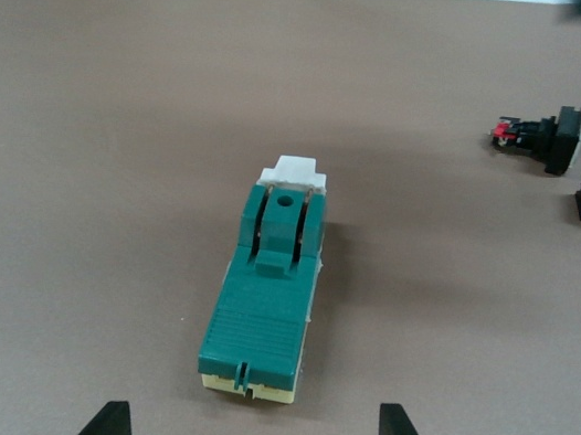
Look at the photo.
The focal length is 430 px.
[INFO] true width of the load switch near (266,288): 4 centimetres.
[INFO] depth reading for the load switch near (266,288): 21 centimetres.
